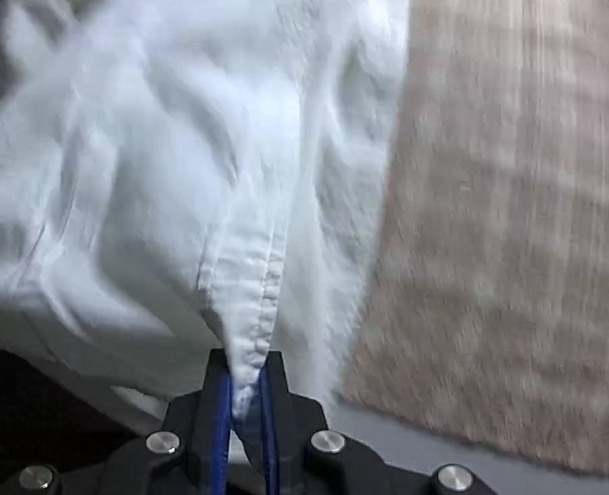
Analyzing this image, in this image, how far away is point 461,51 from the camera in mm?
184

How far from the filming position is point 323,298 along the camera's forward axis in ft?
0.537

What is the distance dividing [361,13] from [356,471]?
0.185 metres

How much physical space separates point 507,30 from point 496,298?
137 millimetres

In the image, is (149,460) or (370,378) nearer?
(149,460)

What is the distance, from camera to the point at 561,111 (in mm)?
169

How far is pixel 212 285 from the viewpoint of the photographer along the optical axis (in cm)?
11.0

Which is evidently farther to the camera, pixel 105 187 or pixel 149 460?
pixel 105 187

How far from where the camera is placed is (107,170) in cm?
14.3

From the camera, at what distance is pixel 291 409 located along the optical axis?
3.45 inches

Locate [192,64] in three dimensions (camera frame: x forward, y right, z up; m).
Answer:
(0.156, -0.044, 0.076)

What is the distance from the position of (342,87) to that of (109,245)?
116 mm

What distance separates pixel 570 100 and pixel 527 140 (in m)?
0.037

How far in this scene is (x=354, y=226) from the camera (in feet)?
0.555

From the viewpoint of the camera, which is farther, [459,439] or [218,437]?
[459,439]

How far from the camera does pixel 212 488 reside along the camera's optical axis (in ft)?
0.213

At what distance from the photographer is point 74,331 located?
5.00 inches

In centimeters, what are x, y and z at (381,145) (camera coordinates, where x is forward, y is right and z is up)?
(17.5, 3.4, 4.3)

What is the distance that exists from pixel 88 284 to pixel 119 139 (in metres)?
0.059

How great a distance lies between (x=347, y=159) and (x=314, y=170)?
16 mm

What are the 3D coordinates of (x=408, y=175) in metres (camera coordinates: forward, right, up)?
(0.183, 0.047, 0.032)

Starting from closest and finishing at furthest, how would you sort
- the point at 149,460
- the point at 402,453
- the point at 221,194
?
the point at 149,460
the point at 221,194
the point at 402,453

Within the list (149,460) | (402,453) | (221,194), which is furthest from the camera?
(402,453)
